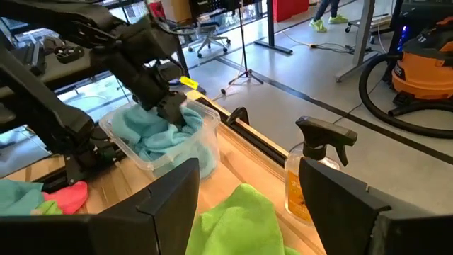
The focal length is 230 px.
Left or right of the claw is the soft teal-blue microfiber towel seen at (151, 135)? Left, judging by the image.
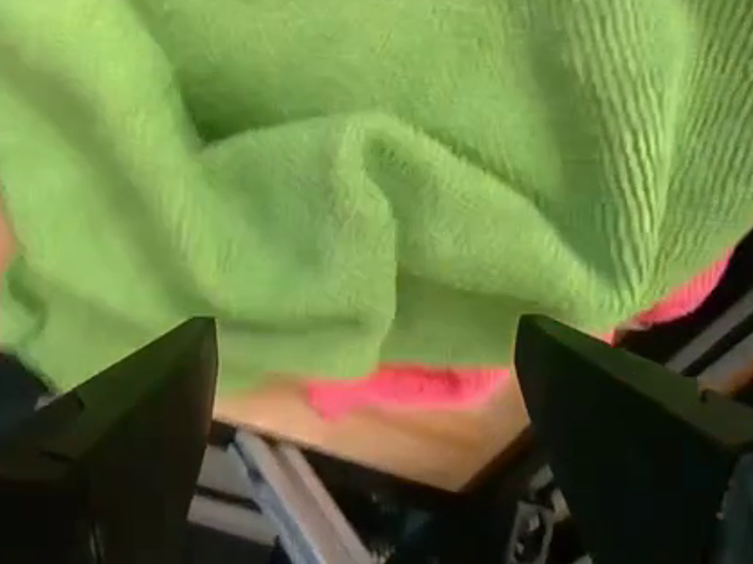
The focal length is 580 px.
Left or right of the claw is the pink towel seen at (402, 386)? Right, judging by the image.
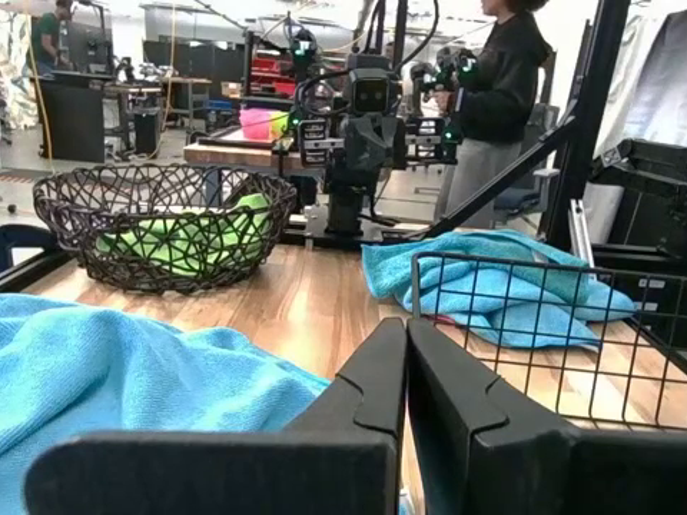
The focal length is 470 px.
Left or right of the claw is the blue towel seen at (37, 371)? Left, judging by the image.
